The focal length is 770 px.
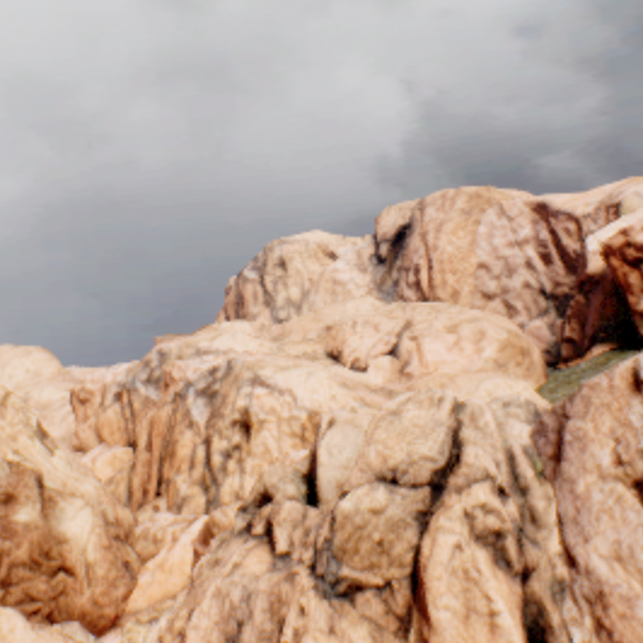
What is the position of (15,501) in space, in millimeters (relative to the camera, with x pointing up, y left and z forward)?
(-9535, 17028, 45276)

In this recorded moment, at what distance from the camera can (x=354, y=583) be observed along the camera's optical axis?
62.6ft

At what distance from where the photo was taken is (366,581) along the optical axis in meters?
19.0

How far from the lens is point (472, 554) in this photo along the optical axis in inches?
668

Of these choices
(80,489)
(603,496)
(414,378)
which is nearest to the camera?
(603,496)

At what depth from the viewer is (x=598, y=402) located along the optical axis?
18.8 meters

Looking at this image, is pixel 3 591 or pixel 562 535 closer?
pixel 562 535

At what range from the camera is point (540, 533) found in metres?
18.6

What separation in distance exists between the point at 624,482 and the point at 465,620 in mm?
4596

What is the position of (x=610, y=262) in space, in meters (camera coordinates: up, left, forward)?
(6.45, -28.95, 78.48)

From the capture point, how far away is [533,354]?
259ft

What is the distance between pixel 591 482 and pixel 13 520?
35.3 metres

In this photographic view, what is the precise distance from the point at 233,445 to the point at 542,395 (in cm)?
2876

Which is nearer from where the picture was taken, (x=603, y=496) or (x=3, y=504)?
(x=603, y=496)

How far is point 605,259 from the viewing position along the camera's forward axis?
260 feet

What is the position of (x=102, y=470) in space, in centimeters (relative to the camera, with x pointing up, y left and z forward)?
(-1404, 2191, 8089)

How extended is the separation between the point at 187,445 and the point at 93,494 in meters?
12.8

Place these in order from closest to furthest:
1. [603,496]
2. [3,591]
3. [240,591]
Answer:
1. [603,496]
2. [240,591]
3. [3,591]

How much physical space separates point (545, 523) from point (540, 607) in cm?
192

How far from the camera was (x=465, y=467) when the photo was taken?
18.2m

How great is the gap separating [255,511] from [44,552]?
25.4 m

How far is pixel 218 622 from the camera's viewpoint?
19.5 meters

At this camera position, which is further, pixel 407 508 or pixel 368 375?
pixel 368 375
